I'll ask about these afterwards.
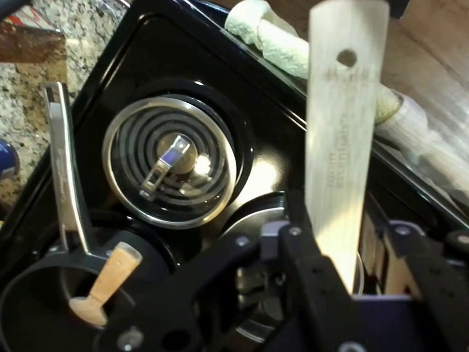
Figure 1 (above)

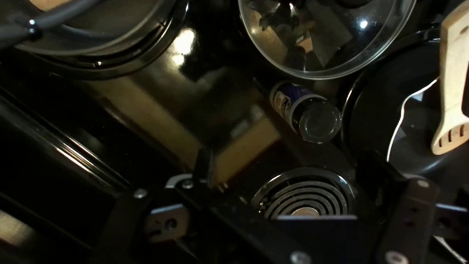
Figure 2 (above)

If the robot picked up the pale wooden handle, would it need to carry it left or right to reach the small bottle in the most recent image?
left
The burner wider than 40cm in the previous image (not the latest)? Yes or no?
no
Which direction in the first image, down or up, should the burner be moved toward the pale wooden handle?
down
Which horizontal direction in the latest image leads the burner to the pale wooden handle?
right
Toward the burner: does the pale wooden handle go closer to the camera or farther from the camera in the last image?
farther
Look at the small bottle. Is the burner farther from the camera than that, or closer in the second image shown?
farther
